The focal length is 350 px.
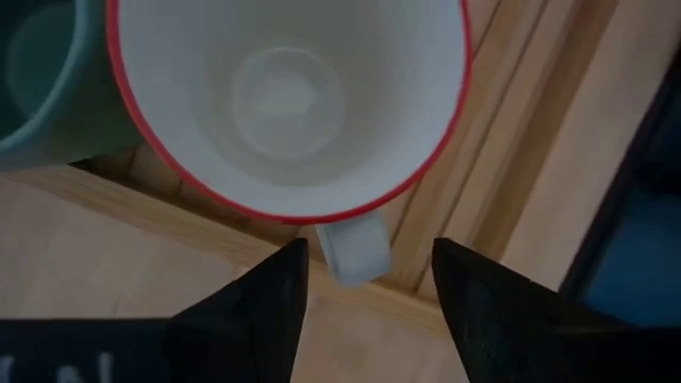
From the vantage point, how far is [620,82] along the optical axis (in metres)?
0.217

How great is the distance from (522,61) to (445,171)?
82mm

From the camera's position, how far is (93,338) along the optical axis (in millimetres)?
34

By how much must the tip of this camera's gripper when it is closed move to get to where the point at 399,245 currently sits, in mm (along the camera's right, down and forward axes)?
(23, 11, 94)

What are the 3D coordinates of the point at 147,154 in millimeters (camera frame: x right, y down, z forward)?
(-98, -20, 172)

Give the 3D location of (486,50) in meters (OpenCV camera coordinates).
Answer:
(0.084, -0.084, 0.200)

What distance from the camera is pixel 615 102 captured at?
21.9 cm

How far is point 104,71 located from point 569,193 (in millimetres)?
249

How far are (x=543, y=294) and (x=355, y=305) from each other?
130mm

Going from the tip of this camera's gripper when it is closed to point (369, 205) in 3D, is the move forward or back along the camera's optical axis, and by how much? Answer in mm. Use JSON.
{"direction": "back", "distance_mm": 28}

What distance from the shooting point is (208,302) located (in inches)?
2.56

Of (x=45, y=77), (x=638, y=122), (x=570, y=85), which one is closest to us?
(x=45, y=77)

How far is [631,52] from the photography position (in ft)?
0.709

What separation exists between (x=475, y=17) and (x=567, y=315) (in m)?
0.188

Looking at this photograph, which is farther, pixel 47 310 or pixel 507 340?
pixel 47 310

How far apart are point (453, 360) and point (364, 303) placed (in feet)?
0.273

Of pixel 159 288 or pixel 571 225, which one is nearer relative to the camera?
pixel 159 288

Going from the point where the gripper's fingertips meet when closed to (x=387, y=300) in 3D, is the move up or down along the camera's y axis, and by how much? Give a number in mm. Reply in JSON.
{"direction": "down", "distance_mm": 39}

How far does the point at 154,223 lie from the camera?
16.2cm

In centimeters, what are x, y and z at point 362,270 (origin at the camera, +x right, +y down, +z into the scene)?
(0.5, 2.1, 9.6)

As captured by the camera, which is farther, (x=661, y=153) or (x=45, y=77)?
(x=661, y=153)

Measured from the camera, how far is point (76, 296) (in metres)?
0.174

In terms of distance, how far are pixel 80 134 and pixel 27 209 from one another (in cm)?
10.4

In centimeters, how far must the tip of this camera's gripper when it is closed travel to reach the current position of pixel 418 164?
4.0

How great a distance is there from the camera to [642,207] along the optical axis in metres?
0.231

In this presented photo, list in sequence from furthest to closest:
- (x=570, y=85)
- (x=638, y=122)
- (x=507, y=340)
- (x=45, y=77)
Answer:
(x=638, y=122) > (x=570, y=85) > (x=45, y=77) > (x=507, y=340)

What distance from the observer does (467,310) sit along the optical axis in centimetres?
8.1
